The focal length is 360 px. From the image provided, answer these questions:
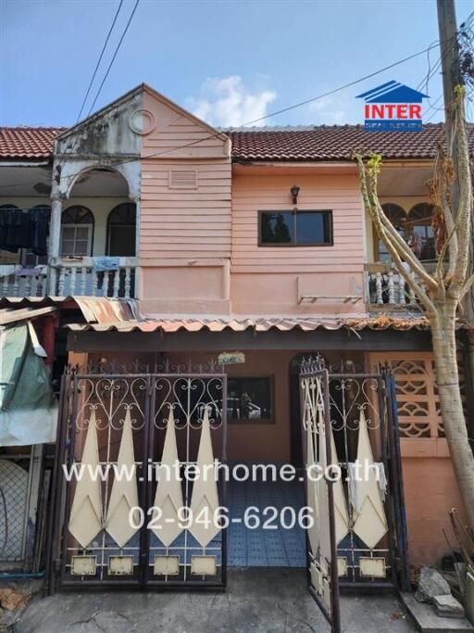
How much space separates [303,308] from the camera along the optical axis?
7.48 m

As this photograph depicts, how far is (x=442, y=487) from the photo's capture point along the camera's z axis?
471 cm

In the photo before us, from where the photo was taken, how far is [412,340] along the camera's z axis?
4.77 m

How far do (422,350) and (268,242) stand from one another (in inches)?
158

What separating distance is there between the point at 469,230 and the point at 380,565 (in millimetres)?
4098

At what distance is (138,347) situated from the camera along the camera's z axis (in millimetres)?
4773

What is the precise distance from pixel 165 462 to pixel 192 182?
557 centimetres

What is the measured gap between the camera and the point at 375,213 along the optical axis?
14.1ft

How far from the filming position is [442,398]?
13.3ft

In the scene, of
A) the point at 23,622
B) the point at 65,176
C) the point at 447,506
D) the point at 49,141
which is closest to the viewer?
the point at 23,622

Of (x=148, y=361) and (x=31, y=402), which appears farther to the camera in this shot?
(x=148, y=361)

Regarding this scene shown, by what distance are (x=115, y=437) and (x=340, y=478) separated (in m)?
4.12

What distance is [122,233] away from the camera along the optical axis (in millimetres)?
8859

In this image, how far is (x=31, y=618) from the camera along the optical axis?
3680 mm

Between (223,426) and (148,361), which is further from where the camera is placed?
(148,361)

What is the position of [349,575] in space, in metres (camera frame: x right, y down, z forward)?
(1.32, 3.02, 4.19)

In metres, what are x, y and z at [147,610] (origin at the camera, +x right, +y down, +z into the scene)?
(-0.94, 3.09, 3.77)

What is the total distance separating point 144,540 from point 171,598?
662 mm

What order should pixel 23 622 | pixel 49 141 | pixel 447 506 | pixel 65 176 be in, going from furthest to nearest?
pixel 49 141
pixel 65 176
pixel 447 506
pixel 23 622

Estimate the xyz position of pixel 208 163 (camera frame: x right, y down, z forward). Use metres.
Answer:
(-0.59, -3.21, 7.53)

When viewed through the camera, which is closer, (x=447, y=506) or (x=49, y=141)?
(x=447, y=506)

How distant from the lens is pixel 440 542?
4594mm

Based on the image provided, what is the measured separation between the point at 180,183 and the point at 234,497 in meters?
6.39
